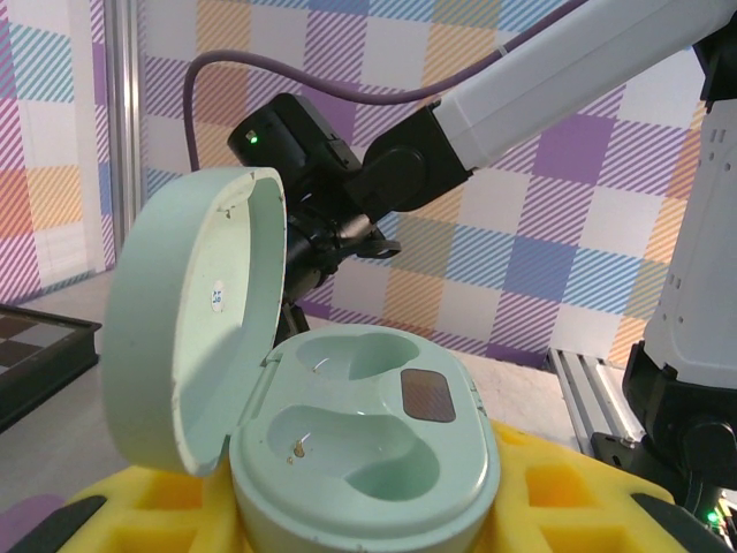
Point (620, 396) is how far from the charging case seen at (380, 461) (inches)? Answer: 24.6
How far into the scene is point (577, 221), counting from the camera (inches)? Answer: 25.0
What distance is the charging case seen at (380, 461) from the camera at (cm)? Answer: 6.4
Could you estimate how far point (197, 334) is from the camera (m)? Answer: 0.074
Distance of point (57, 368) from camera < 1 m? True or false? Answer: True.
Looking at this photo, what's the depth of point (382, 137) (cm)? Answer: 30.6
